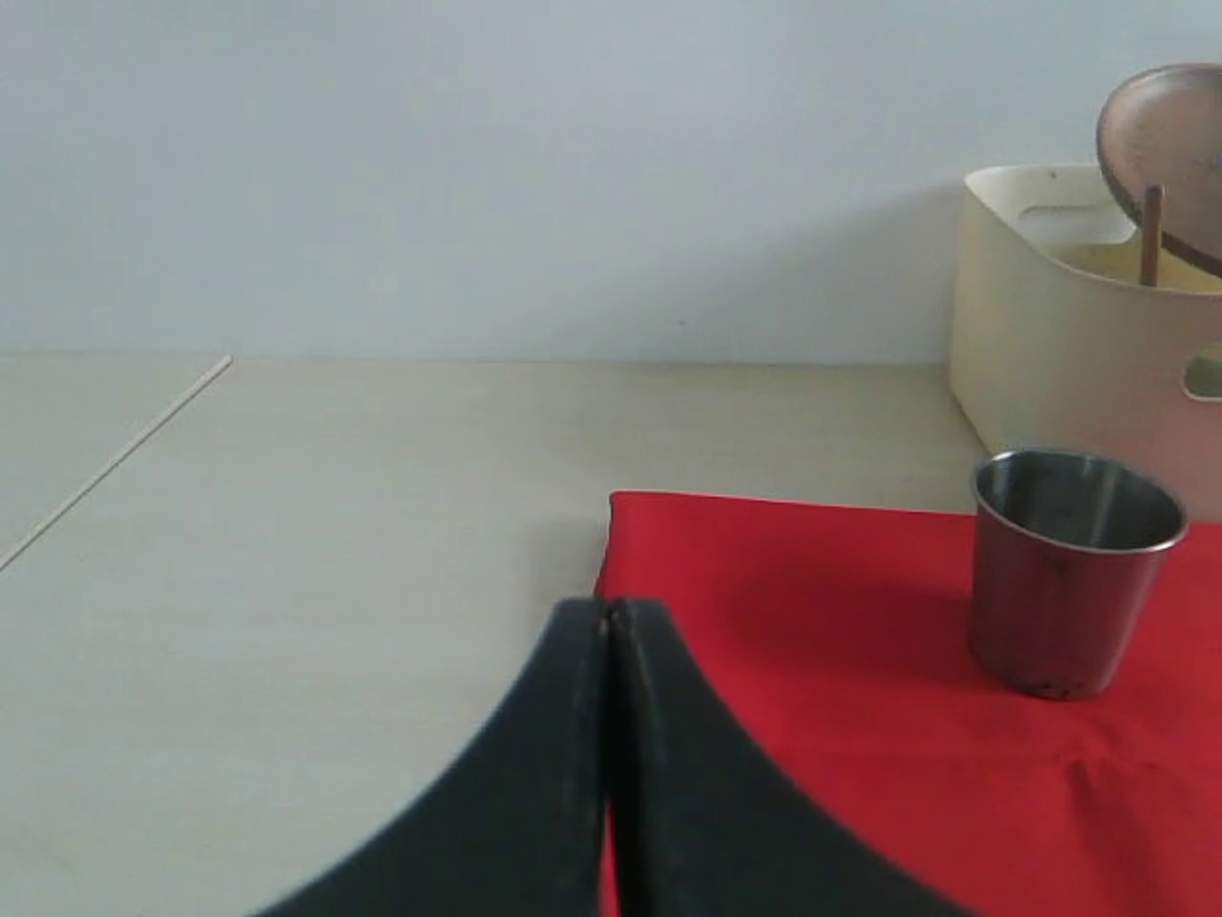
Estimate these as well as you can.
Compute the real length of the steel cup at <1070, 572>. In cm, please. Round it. around 9 centimetres
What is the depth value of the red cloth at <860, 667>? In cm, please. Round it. around 38 centimetres
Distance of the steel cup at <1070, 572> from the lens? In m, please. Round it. around 0.34 metres
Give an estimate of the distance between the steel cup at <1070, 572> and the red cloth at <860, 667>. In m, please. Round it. around 0.09 metres
